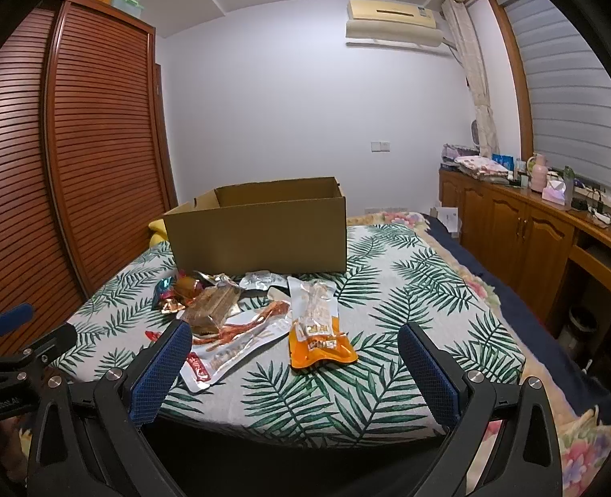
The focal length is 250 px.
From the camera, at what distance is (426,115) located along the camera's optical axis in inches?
72.60

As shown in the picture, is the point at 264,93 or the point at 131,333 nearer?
the point at 131,333

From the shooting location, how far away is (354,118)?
6.288 ft

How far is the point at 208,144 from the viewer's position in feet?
6.645

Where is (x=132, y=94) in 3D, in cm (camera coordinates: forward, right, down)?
(83.0, -85.9, -78.1)

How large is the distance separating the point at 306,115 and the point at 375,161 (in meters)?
0.737

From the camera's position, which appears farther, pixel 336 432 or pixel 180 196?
pixel 180 196

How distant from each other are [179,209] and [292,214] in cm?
23.3

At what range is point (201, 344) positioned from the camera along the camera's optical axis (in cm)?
23.8

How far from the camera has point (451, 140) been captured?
1914 millimetres

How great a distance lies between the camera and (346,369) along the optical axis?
22.2 centimetres

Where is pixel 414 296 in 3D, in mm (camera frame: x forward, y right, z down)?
(319, 153, 67)

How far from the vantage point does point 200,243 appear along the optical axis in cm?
39.3

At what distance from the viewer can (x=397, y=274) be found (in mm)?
379

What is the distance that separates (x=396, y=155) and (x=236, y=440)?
2303 millimetres

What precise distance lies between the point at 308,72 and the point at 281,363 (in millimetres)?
2235

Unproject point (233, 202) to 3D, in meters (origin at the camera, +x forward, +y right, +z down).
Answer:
(0.601, -0.181, -0.116)

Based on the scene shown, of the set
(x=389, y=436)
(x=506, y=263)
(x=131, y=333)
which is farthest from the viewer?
(x=506, y=263)

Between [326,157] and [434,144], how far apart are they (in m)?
1.061

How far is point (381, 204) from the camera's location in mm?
2233

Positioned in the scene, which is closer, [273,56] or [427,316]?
[427,316]

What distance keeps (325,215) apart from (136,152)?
1.127m

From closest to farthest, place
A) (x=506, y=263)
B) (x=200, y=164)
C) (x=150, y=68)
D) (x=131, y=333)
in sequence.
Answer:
(x=131, y=333) → (x=150, y=68) → (x=506, y=263) → (x=200, y=164)
